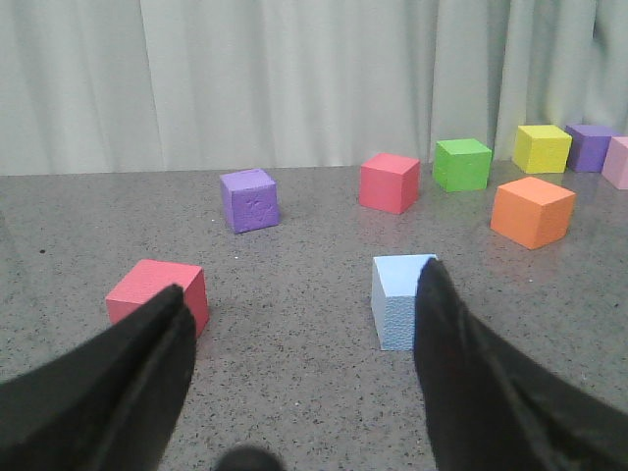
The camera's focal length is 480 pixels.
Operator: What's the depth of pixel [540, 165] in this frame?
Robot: 29.9 in
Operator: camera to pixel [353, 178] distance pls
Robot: 30.2 in
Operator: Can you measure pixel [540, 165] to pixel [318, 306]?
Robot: 18.8 in
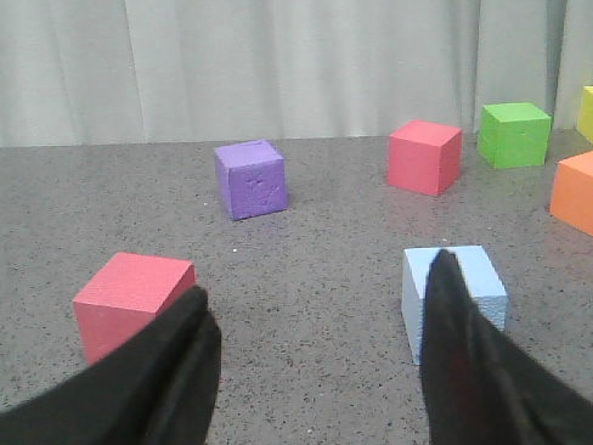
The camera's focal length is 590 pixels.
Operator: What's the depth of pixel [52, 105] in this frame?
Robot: 31.4 in
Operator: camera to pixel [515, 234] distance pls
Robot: 22.4 in
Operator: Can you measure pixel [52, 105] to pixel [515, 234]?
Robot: 23.7 in
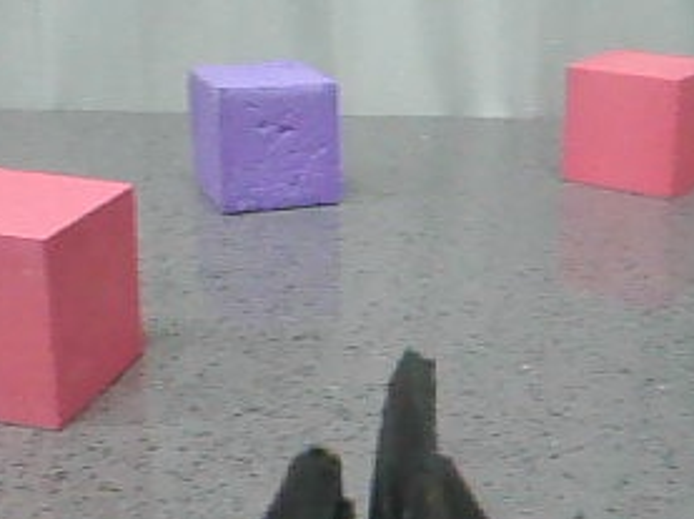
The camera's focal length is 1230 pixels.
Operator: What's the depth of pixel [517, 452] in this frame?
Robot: 14.1 in
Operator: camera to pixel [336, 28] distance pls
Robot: 30.5 in
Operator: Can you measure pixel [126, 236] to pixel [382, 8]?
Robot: 16.0 in
